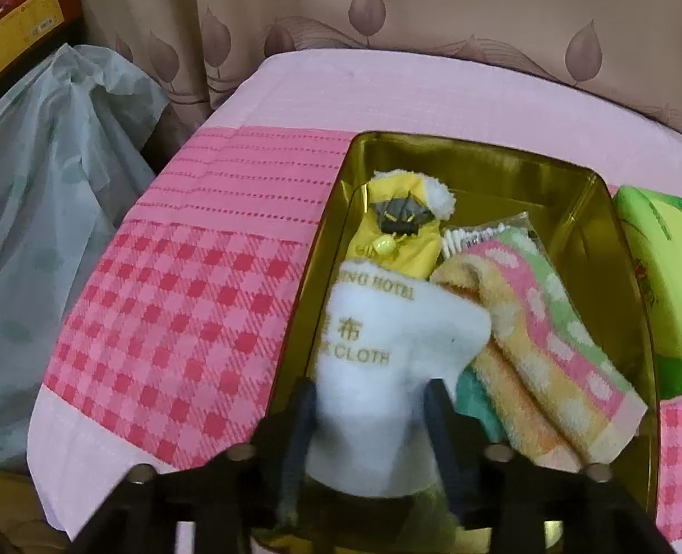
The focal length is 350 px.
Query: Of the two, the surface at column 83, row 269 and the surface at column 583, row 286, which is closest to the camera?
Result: Of the surface at column 583, row 286 and the surface at column 83, row 269, the one nearer the lens is the surface at column 583, row 286.
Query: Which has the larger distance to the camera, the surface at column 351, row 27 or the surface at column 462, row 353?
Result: Of the surface at column 351, row 27 and the surface at column 462, row 353, the one farther from the camera is the surface at column 351, row 27.
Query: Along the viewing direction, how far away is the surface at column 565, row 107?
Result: Seen from the camera, the surface at column 565, row 107 lies at a depth of 12.2in.
